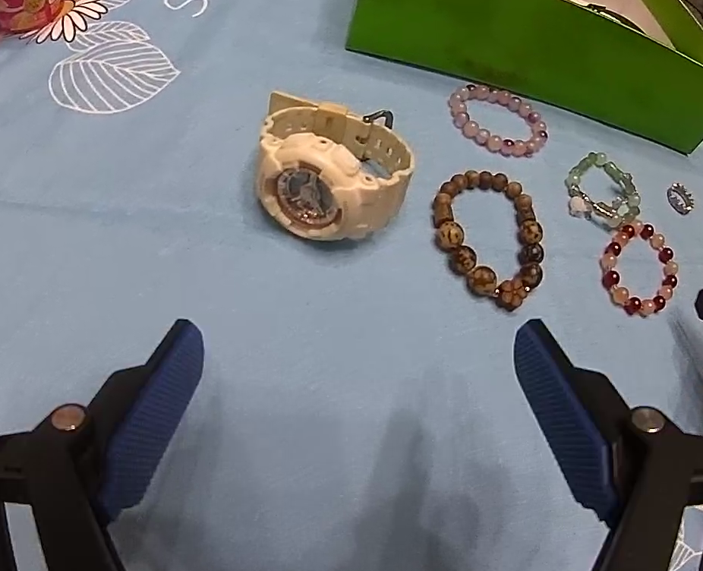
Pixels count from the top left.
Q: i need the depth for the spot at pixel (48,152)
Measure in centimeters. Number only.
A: 17.6
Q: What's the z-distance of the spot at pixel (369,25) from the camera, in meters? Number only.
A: 0.227
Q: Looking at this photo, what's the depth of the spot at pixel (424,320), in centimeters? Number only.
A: 18.2
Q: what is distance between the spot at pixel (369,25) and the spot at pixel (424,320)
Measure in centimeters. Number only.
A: 16.3
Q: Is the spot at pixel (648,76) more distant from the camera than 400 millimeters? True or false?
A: False
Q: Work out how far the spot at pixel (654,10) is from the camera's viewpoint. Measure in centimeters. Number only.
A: 30.6
